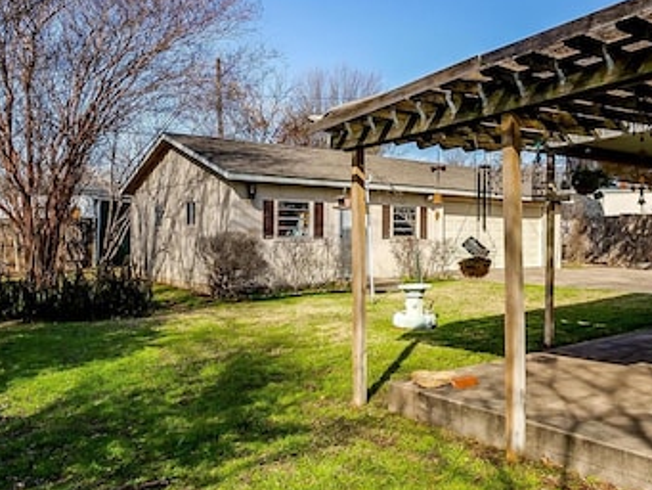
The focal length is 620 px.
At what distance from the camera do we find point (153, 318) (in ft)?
36.3

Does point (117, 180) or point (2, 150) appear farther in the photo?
point (117, 180)

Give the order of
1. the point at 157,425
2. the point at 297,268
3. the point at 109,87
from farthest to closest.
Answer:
the point at 297,268, the point at 109,87, the point at 157,425

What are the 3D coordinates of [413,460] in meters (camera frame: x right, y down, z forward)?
(0.59, 1.42, 4.05)

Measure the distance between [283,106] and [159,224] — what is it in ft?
41.8

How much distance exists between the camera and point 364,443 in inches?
174

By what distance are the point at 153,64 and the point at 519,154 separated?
1044cm

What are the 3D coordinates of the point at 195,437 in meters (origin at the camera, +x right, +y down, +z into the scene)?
(-0.93, 1.43, 4.85)

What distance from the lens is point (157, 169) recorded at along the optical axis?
711 inches

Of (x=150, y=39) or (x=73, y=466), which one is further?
(x=150, y=39)

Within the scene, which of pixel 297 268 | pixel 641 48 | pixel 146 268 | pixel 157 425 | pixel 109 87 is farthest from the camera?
pixel 146 268

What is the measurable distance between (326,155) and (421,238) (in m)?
3.59

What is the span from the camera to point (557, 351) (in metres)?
6.36

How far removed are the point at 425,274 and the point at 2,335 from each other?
10022mm

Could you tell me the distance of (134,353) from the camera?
26.4ft

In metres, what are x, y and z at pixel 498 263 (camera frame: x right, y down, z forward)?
(5.34, 0.56, 18.58)

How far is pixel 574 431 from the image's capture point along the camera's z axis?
3665 millimetres

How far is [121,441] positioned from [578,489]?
129 inches

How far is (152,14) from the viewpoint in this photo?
12600mm

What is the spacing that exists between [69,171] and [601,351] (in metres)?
9.80

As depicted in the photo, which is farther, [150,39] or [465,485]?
[150,39]

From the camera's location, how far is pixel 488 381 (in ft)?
16.8

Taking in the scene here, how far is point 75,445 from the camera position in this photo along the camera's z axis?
4.86 metres
